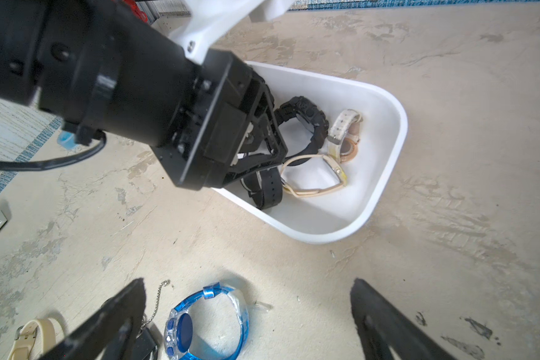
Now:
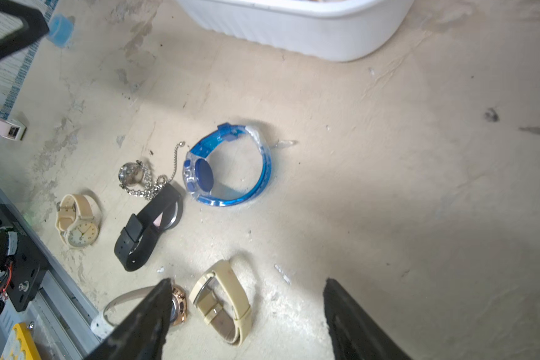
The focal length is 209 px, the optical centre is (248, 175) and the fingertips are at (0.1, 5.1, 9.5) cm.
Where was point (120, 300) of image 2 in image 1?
out of view
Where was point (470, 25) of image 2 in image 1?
[398, 235]
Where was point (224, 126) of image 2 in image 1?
[209, 288]
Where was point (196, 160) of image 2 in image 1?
[179, 318]
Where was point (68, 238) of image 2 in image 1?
out of view
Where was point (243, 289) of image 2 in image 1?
out of view
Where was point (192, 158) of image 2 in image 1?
[176, 317]
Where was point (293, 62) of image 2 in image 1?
[272, 227]
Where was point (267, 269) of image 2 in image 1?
out of view
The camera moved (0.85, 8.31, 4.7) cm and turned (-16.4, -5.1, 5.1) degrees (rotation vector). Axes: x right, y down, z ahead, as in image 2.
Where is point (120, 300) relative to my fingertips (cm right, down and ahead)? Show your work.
Same point in image 1: out of view, so can't triangulate
Depth by eye ≈ 16.4 cm
Right of the camera ≈ -10.1 cm
Down from the camera ≈ 9.1 cm
Offset = (right, down, depth) - fingertips = (-10.1, 9.1, 16.4) - (0.1, 5.1, 9.5) = (-10.2, 4.0, 6.9) cm
Is that point where the fingertips would close? no
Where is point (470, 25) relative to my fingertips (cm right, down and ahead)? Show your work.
Same point in image 1: (398, 235)
Lens distortion: small, but non-square pixels can throw off triangulation
Depth by eye ≈ 14.9 cm
Right of the camera ≈ 15.9 cm
Down from the camera ≈ -10.0 cm
Offset = (right, down, depth) - fingertips = (15.9, -10.0, 14.9) - (0.1, 5.1, 9.5) = (15.8, -15.1, 5.4) cm
Is that point where the fingertips would close? no
